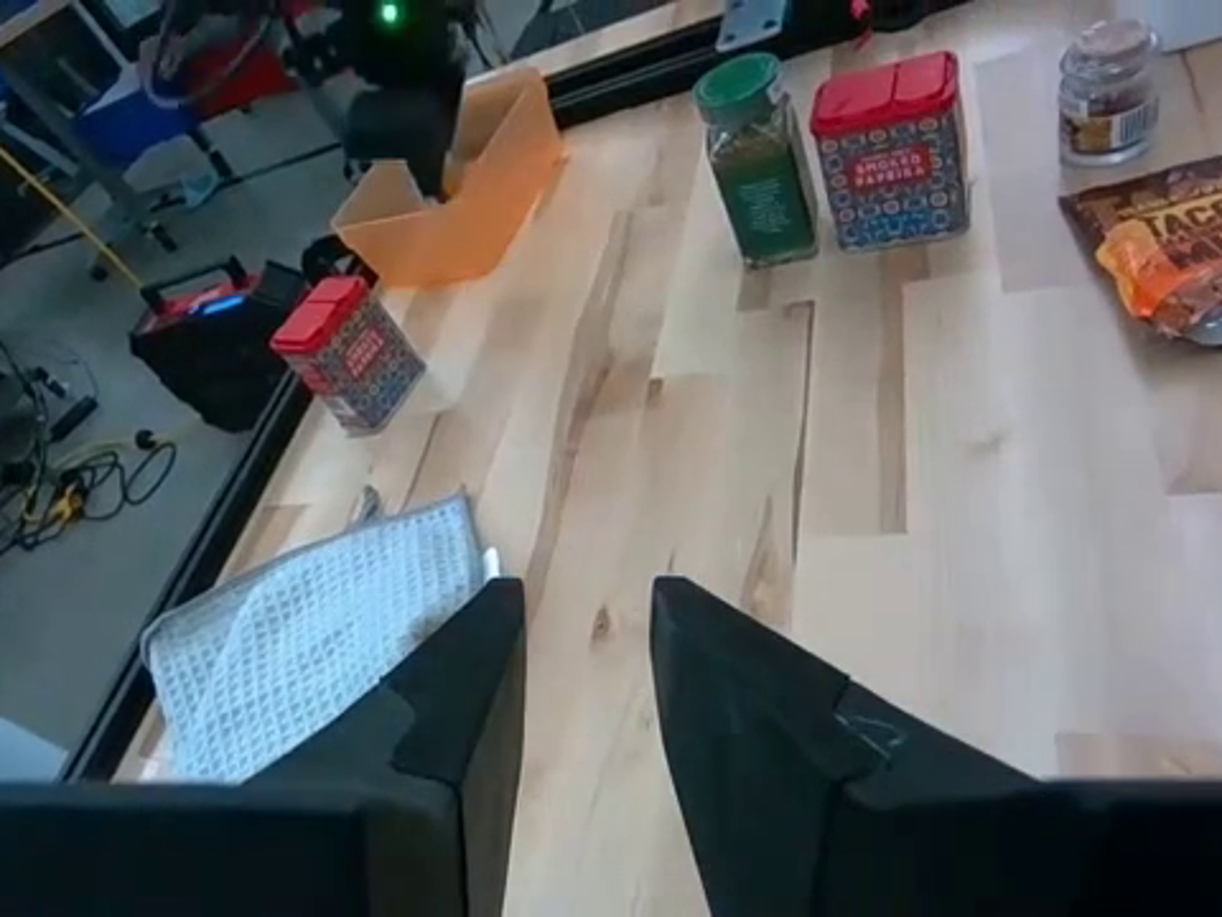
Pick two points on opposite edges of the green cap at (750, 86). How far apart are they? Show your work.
True size ≈ 4.0 cm
Edge pixels: (699, 103), (778, 77)
Size in pixels = √((778 - 699)² + (103 - 77)²) = 83 px
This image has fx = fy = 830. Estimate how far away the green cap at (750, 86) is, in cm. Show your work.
Distance = focal length × true size / size in pixels = 830 × 4.0 / 83 = 40.0 cm
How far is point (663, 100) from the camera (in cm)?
67.9
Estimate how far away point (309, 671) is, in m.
0.407
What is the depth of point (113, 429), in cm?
296.1
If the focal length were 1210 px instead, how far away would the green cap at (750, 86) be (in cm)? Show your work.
Distance = focal length × true size / size in pixels = 1210 × 4.0 / 83 = 58.3 cm
